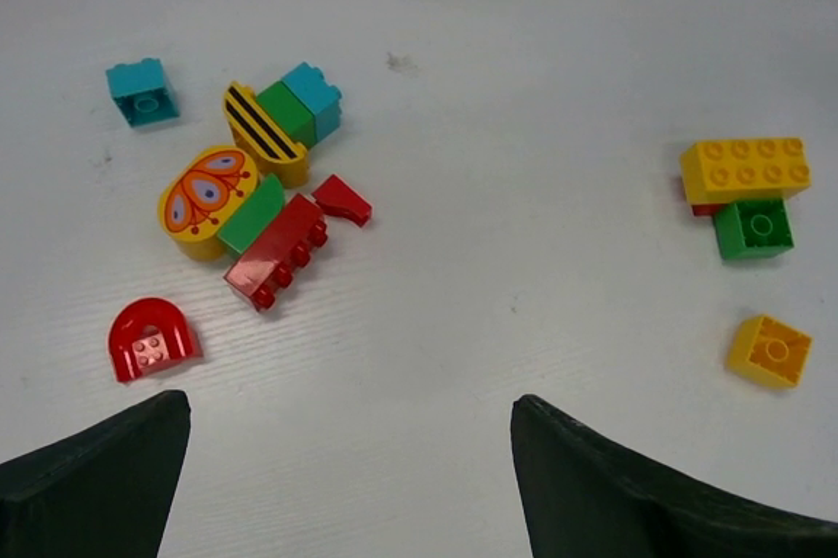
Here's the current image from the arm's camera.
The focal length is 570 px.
[request] If this image were mirrored top-to-bottom, would the green lego at pixel (x=261, y=208) then be to the left or right of the green brick at pixel (x=752, y=228)?
[reply] left
[request] Suppose a gust pushed the green brick at pixel (x=752, y=228) rightward in the camera's view. Would that bring it nearer to the green lego at pixel (x=261, y=208) side to side?
[reply] no
